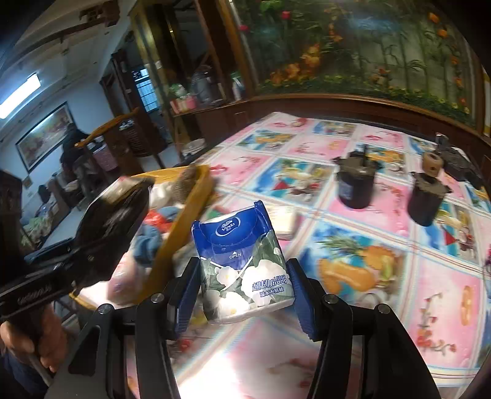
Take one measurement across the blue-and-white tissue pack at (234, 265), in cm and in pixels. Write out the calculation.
Physical span ~ 5.0 cm
Edges: (201, 275), (281, 251)
Span in pixels = sqrt((281 - 201)**2 + (275 - 251)**2) = 84 px
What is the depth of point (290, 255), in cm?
21.6
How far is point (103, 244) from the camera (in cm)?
11.6
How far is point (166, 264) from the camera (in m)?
0.22
